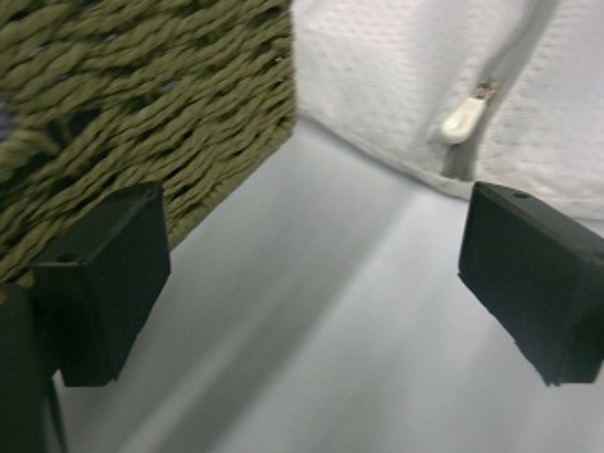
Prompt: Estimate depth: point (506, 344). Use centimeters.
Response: 12.5 centimeters

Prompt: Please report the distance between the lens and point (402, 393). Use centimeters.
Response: 11.9 centimeters

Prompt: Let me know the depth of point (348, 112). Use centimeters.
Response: 17.9 centimeters

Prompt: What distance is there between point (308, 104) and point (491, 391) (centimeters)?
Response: 13.1 centimeters

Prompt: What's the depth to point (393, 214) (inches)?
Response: 6.0 inches

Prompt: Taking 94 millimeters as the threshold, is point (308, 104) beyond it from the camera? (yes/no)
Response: yes

